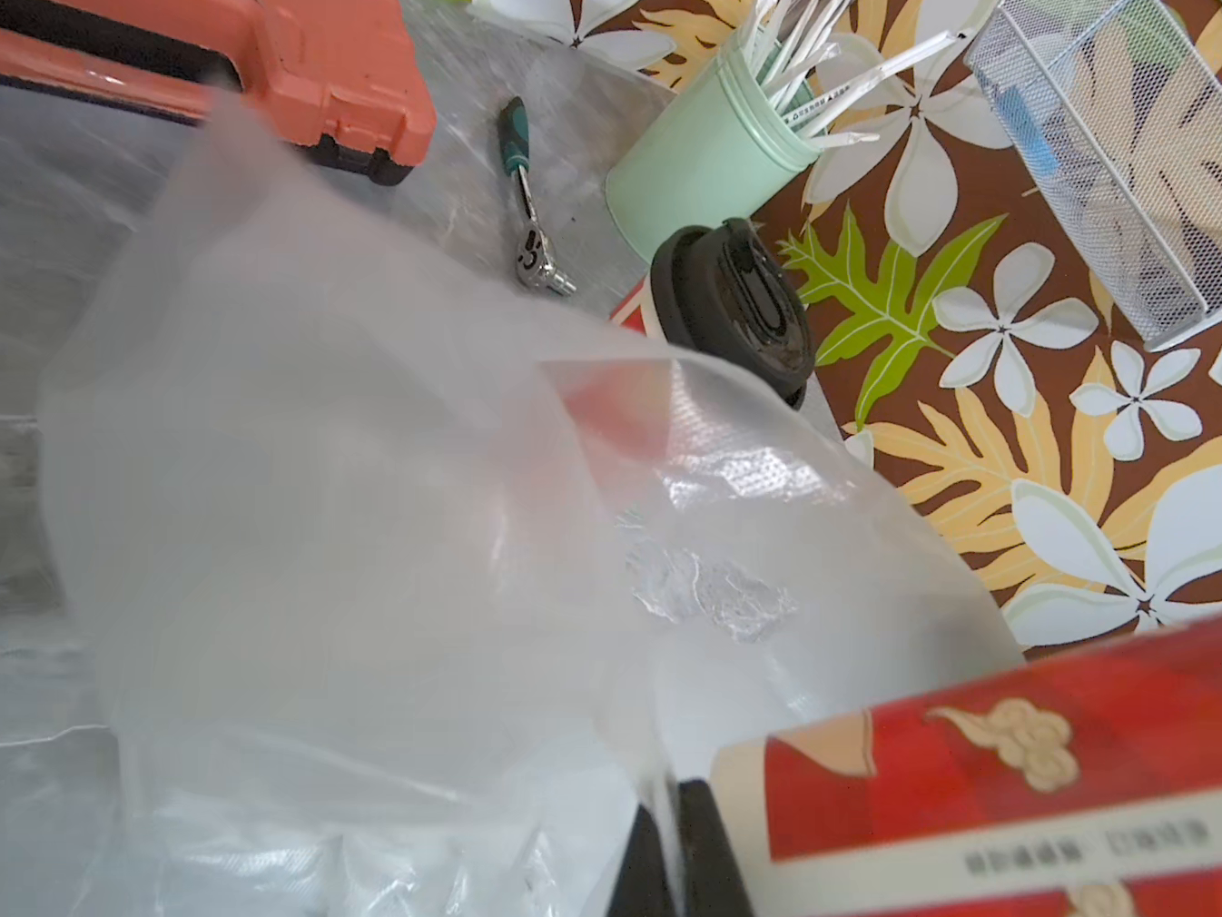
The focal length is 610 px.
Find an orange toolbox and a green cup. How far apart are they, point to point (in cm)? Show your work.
Orange toolbox: at (116, 18), depth: about 26.3 cm
Green cup: at (715, 154), depth: about 45.5 cm
Gap in the image plane: about 27.5 cm
Depth gap = 45.5 - 26.3 = 19.2 cm
Straight-line distance = sqrt(gap in the image plane^2 + depth gap^2) = sqrt(27.5^2 + 19.2^2) = 33.5 cm
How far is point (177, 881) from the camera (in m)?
0.213
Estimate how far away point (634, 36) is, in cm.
61.8
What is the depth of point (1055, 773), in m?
0.087
